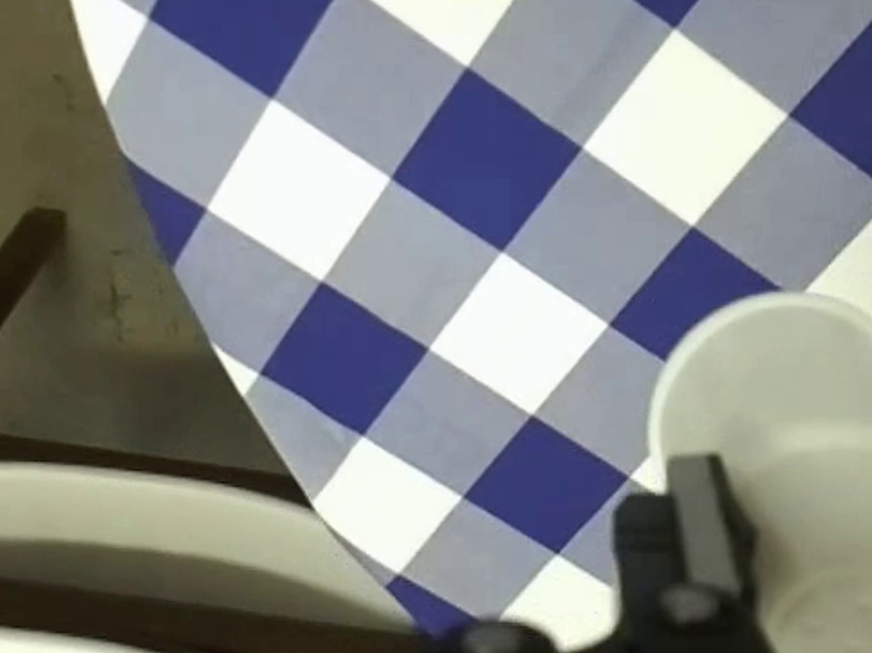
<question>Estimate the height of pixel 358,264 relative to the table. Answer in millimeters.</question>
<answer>Its height is 0 millimetres.</answer>
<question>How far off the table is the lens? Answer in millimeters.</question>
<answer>It's 365 millimetres up.</answer>
